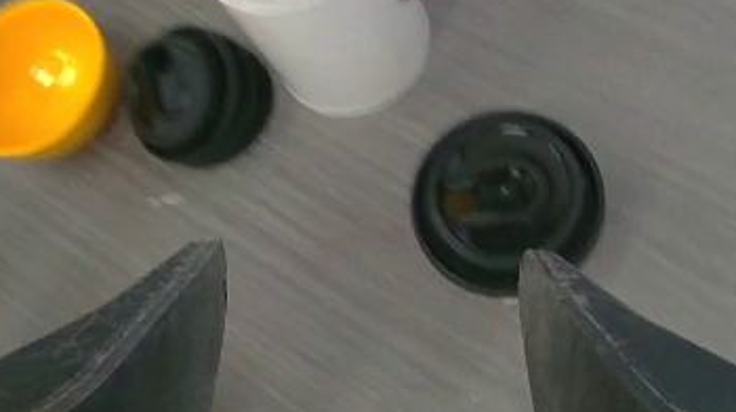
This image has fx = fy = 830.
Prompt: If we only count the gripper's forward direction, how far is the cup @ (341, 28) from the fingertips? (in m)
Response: about 0.259 m

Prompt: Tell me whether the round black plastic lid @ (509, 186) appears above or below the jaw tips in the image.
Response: above

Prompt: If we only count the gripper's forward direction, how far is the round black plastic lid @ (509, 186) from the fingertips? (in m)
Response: about 0.150 m

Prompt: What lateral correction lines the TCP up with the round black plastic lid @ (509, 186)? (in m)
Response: right by 0.058 m

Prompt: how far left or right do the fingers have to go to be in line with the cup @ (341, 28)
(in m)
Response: left by 0.021 m

